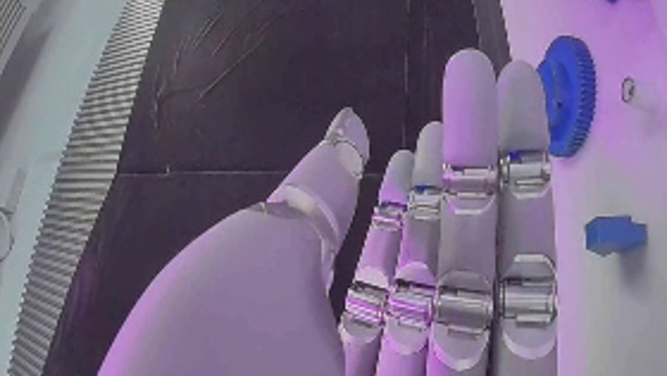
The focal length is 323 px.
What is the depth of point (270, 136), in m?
0.97
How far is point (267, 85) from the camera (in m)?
1.03
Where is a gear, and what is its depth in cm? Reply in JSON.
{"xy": [567, 93], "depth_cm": 13.3}
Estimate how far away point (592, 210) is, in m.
0.13
